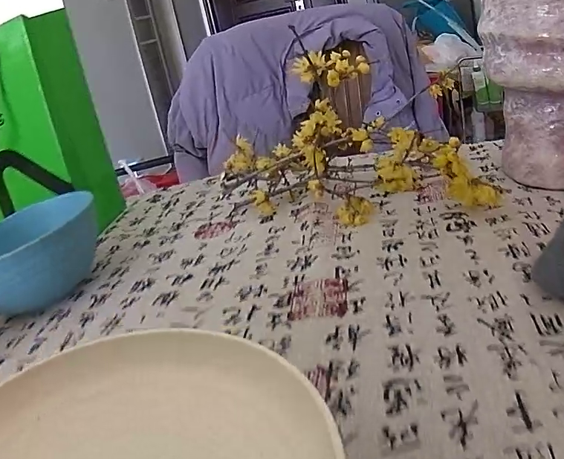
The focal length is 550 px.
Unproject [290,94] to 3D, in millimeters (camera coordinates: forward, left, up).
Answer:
(1145, -15, 286)

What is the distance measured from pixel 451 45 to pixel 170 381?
210.6 cm

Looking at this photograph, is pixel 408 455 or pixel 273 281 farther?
pixel 273 281

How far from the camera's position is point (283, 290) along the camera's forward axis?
0.382 metres

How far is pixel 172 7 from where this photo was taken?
397.9cm

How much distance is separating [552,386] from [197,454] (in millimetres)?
172

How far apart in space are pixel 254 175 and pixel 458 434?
1.190 ft

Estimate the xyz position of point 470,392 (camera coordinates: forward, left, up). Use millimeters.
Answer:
(249, -92, -77)

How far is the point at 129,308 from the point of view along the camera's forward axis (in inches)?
16.43

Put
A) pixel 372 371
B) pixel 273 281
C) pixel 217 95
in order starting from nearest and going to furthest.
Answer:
pixel 372 371 < pixel 273 281 < pixel 217 95

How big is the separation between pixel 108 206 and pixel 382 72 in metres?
0.644

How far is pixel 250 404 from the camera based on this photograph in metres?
0.187

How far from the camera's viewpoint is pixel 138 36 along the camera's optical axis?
11.431ft

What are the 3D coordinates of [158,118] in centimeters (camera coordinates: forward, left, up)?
(359.3, 81.4, 76.1)

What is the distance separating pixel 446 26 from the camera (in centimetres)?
225.1

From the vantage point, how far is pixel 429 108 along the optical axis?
110.8 cm

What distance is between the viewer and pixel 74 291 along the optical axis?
47.6 centimetres

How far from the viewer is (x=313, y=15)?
1.134 meters

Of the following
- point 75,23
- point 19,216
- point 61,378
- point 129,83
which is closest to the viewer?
point 61,378

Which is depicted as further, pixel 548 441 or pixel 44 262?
pixel 44 262

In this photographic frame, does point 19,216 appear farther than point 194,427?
Yes

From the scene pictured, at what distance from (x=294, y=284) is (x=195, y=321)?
0.242 feet

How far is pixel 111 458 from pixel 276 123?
1.016m
